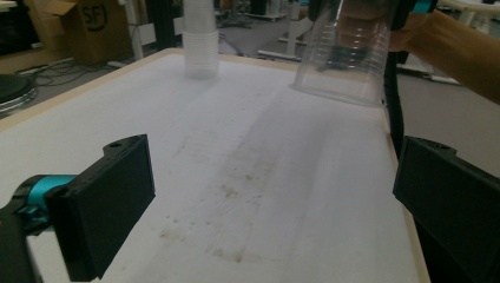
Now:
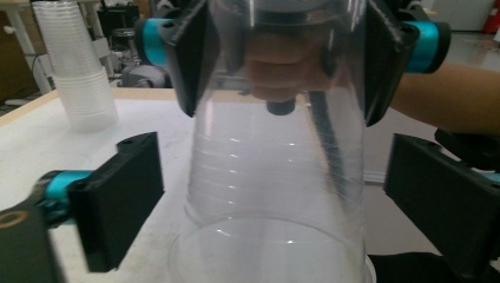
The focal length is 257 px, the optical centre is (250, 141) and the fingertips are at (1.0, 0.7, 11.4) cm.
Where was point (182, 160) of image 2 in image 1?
[266, 106]
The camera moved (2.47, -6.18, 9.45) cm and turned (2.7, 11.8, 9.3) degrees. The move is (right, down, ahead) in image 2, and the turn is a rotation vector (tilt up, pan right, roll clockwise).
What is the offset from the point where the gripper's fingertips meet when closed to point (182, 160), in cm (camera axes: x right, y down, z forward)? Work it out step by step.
Same point in image 1: (266, 106)
Lens distortion: small
With the camera's turn undone = (266, 106) rotated by (-2.7, -11.8, -9.3) degrees = (208, 120)
Parallax in y = 120 - 160 = -40 px
Pixels from centre = 120 - 141 = -21 px
Depth = (focal length * move down - pixels from centre * move ahead) / parallax = (257 * (-6.18) - (-21) * 9.45) / (-40) = (-1588.26 - (-198.45)) / (-40) = -1389.81 / (-40) = 34.7 cm
Right of the camera = (x - centre x) * depth / focal length = (182 - 250) * 34.7 / 257 = -9.2 cm
Down from the camera = (y - centre y) * depth / focal length = (160 - 141) * 34.7 / 257 = 2.6 cm
From the fingertips = (right, down, depth) - fingertips = (-9.2, 2.6, 34.7) - (1.0, 0.7, 11.4) = (-10.2, 1.9, 23.3) cm
If I closed now, would that point be between the fingertips? no
